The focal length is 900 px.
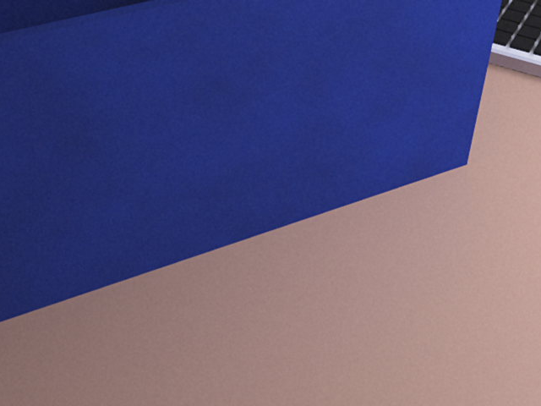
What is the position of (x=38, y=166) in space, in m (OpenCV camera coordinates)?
(-0.115, -0.018, 0.447)

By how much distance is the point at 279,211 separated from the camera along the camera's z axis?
0.552 m

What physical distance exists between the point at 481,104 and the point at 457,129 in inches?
3.69

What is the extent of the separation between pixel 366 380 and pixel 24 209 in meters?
0.198

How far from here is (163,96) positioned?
18.01 inches

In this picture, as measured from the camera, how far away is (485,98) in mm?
675

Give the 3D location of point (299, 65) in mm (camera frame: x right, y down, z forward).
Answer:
(16, -75, 488)

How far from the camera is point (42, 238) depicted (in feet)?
1.563

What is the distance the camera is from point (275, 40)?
470 millimetres

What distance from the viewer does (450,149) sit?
1.952 ft

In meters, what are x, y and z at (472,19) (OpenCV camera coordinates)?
(0.119, -0.109, 0.530)

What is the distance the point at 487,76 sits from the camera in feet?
2.292

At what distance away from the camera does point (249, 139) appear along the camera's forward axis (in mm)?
504

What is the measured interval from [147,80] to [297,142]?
111 millimetres

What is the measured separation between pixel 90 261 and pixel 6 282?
0.154 feet

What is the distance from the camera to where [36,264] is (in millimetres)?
485

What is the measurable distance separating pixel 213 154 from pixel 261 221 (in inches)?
2.74
